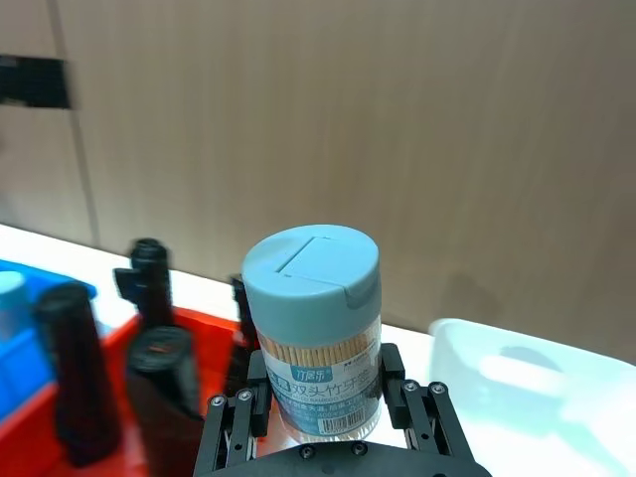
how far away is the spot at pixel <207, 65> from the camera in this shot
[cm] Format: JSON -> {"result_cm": 47.8}
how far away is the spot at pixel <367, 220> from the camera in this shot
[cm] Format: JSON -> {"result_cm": 50.0}
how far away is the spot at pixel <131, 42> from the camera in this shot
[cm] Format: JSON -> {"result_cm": 49.5}
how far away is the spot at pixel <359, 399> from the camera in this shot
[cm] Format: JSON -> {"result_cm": 13.2}
